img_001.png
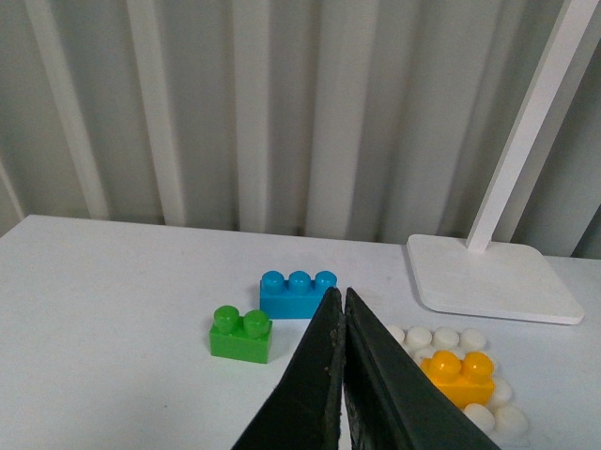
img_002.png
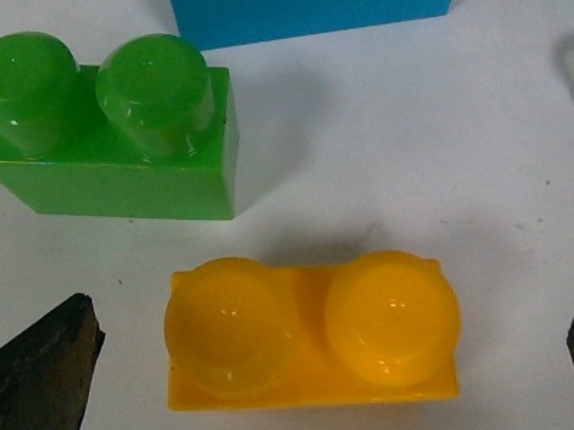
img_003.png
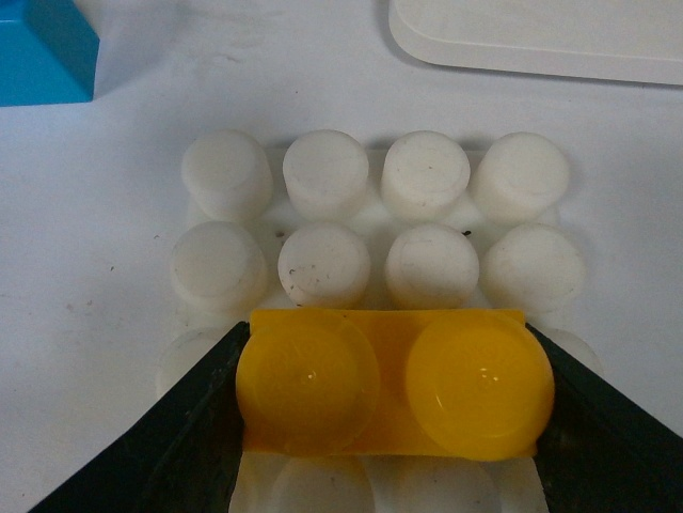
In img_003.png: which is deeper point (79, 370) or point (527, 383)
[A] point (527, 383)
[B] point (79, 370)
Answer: [B] point (79, 370)
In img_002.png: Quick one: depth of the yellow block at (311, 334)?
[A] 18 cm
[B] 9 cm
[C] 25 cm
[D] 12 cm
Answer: [D] 12 cm
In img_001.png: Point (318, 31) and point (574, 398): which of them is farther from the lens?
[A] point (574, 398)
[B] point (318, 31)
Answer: [B] point (318, 31)
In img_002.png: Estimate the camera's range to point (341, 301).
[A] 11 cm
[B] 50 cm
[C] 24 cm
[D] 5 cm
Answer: [A] 11 cm
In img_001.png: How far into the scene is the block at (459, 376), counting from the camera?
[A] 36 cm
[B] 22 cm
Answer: [A] 36 cm
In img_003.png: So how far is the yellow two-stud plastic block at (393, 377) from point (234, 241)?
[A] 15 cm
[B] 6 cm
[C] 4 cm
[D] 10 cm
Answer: [B] 6 cm
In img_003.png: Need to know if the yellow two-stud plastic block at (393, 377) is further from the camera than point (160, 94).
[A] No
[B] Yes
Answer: [A] No
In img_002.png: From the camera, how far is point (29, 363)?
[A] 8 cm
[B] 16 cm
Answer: [A] 8 cm
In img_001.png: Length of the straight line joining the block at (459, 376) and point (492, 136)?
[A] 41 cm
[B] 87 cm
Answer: [A] 41 cm
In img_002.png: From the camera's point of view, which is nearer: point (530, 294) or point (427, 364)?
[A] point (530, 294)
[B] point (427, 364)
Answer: [B] point (427, 364)
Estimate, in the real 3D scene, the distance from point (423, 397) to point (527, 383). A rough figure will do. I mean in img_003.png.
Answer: 2 cm
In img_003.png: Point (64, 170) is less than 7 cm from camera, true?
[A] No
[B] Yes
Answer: [A] No
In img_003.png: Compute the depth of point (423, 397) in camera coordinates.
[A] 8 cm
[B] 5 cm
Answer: [A] 8 cm
